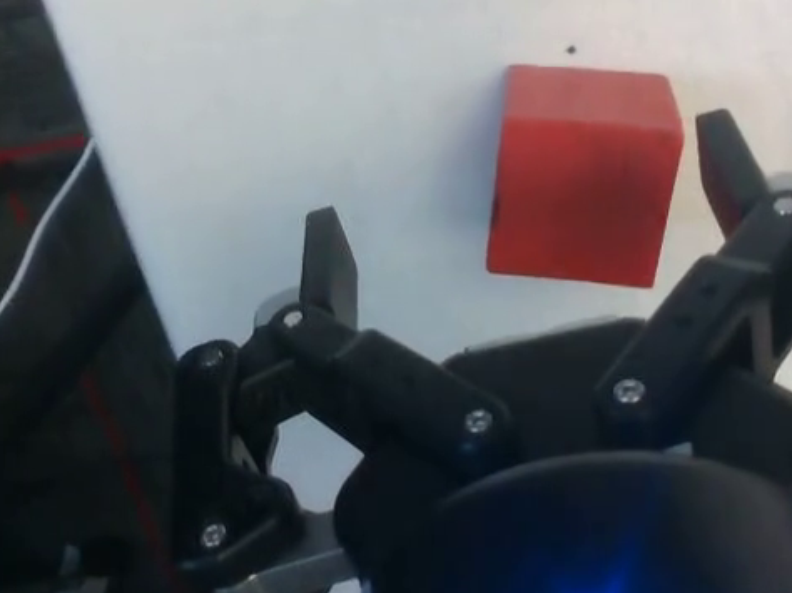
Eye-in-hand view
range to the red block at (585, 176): 28.2 centimetres
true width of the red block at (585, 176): 4.8 centimetres
